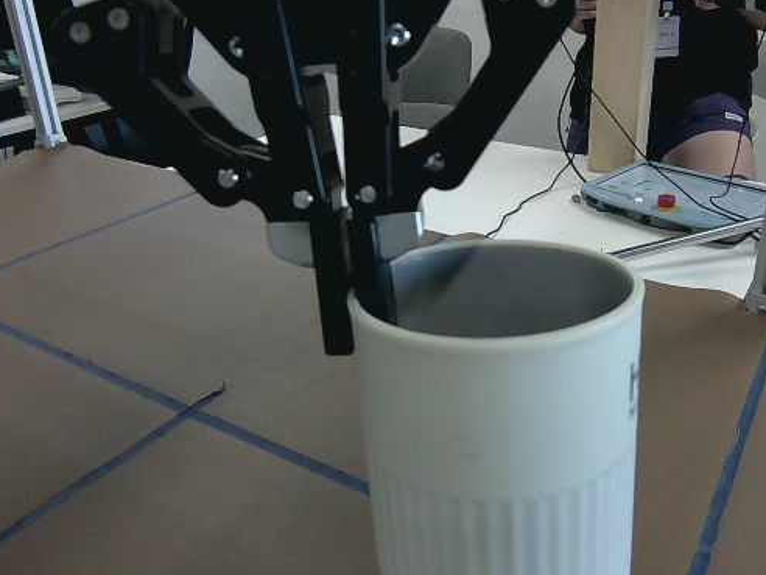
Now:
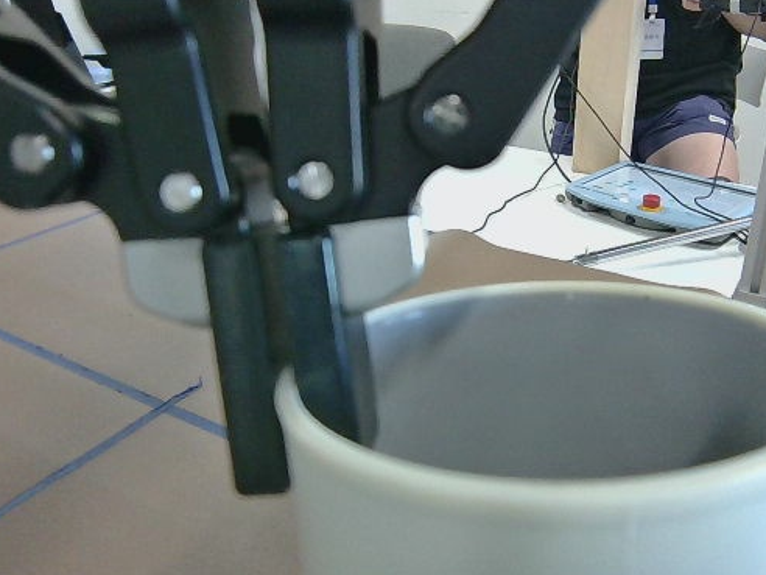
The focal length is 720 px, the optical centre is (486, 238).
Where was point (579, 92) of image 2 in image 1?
[594, 91]
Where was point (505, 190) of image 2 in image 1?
[520, 191]
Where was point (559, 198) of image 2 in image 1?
[575, 199]
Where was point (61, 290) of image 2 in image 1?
[88, 297]
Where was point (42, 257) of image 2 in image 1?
[70, 264]
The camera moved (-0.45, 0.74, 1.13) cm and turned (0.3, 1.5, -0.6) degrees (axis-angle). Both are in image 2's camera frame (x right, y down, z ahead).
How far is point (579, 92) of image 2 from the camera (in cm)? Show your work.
Match in image 1: (594, 91)
Lens distortion: small
Without the rotation = (594, 91) rotated by (-0.3, -1.5, 0.6) degrees = (576, 96)
Parallax in y = 96 − 92 = 4 px, too small to triangulate
Estimated depth ≈ 135.8 cm
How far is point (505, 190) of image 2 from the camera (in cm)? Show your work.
Match in image 1: (520, 191)
Lens distortion: small
Without the rotation = (520, 191) rotated by (-0.3, -1.5, 0.6) degrees = (502, 195)
Parallax in y = 195 − 190 = 5 px, too small to triangulate
Estimated depth ≈ 132.0 cm
